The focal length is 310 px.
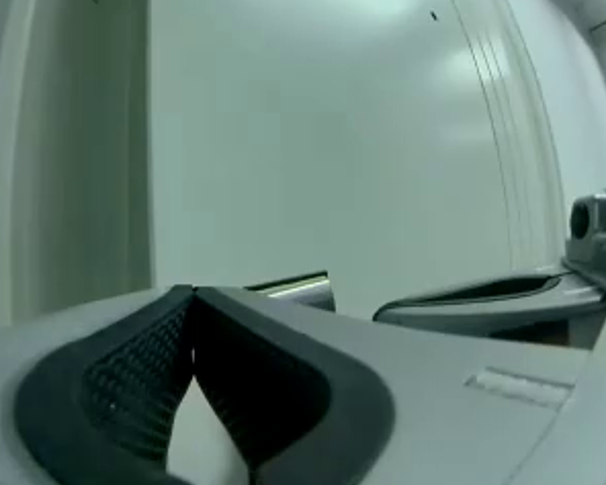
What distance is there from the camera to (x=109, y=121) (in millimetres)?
182

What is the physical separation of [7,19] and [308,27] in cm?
26.2

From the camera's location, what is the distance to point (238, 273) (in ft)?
0.64

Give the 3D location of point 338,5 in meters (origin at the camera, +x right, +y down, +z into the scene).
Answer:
(0.053, -0.225, 0.257)

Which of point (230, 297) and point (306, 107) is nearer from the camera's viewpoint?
point (230, 297)

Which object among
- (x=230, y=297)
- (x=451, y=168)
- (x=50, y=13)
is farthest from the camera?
(x=451, y=168)

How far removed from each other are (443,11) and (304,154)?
42.1cm

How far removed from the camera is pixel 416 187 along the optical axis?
0.32 meters

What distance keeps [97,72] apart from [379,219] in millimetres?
265

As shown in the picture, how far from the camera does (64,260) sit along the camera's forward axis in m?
0.17

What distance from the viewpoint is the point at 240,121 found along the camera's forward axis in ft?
0.62

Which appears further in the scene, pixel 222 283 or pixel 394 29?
pixel 394 29

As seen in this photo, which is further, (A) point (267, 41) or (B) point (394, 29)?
(B) point (394, 29)

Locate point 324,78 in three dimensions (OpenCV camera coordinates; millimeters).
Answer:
(25, -131, 239)

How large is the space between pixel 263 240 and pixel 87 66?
0.19 metres

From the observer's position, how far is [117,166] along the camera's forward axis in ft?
0.62

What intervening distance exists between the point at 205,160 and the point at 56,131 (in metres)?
0.12

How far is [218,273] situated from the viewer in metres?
0.18

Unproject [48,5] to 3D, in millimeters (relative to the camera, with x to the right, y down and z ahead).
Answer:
(-194, -182, 137)

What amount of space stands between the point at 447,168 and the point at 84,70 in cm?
38.8

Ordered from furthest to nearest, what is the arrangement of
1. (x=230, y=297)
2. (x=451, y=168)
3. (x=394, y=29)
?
(x=451, y=168)
(x=394, y=29)
(x=230, y=297)

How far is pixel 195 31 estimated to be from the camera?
0.537 feet

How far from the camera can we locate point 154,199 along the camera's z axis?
0.513ft
